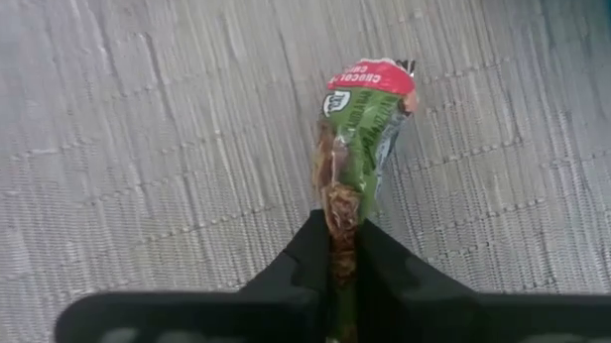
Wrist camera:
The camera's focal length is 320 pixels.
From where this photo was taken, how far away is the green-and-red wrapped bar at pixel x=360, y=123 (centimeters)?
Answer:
8.6
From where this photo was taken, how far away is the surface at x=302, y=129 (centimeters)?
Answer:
12.2
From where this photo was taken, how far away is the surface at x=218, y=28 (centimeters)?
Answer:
12.2
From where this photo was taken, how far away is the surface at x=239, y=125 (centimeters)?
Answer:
12.3
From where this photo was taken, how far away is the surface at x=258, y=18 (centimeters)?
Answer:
12.2
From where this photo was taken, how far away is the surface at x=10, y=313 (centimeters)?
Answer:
12.4
